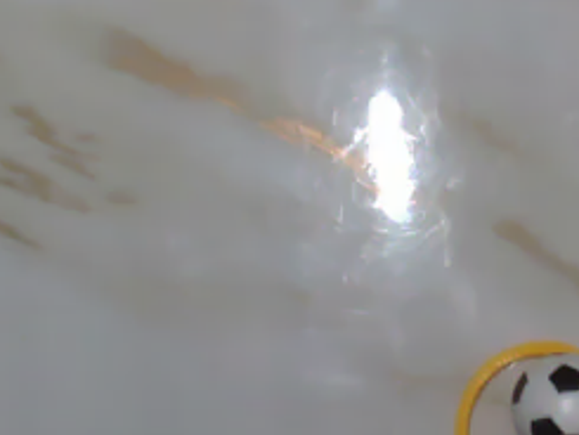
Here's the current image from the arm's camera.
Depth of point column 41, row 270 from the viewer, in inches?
15.0 in

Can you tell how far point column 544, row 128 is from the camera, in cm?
36.3 cm

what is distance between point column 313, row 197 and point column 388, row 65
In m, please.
0.053 m

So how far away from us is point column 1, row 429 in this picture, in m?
0.377 m

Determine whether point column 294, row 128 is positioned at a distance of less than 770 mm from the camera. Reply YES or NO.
YES

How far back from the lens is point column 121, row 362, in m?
0.375 m

